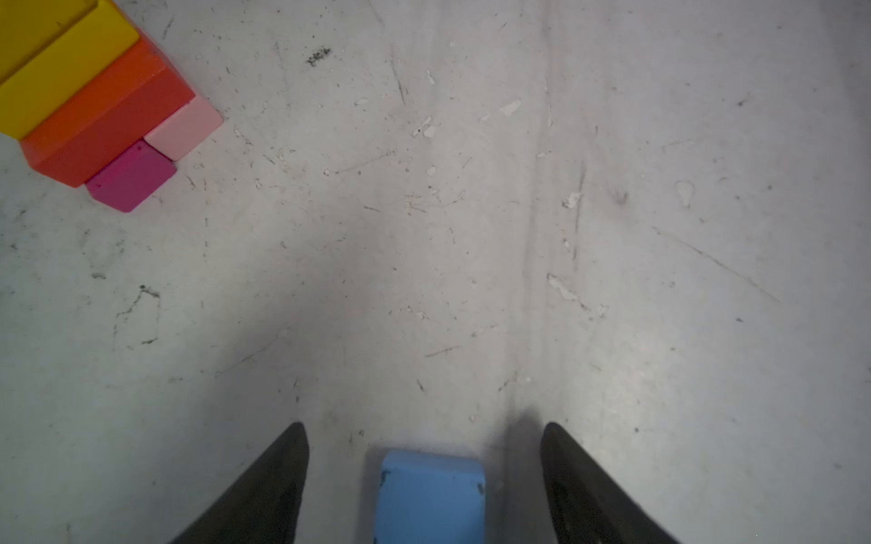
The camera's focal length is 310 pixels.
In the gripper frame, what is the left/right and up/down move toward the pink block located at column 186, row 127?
To center the pink block located at column 186, row 127 on the tool axis, the gripper moves 10.6cm to the left and 7.9cm up.
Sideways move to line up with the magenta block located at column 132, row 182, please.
The left/right displacement of the magenta block located at column 132, row 182 relative to the tool tip is 12.6cm to the left.
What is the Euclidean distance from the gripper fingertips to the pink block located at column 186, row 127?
The separation between the fingertips and the pink block located at column 186, row 127 measures 15.9cm.
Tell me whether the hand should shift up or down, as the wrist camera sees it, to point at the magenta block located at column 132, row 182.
To be aimed dead at the magenta block located at column 132, row 182, I should move in my camera view up.
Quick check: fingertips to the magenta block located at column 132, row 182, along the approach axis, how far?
Depth-wise, along the approach, the magenta block located at column 132, row 182 lies in front of the fingers by 7.4cm.
